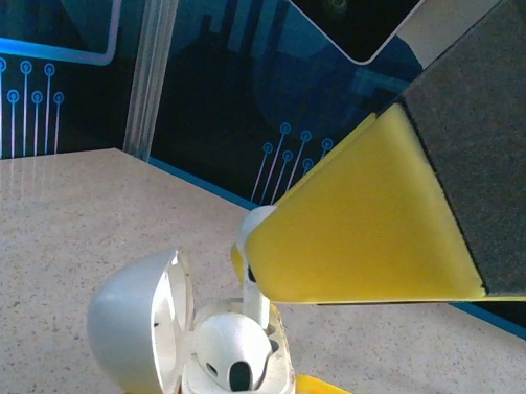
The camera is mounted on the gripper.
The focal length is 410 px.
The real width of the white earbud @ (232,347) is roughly 1.3cm.
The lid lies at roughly 6.4cm from the camera.
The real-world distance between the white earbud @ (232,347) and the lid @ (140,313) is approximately 1.6cm.
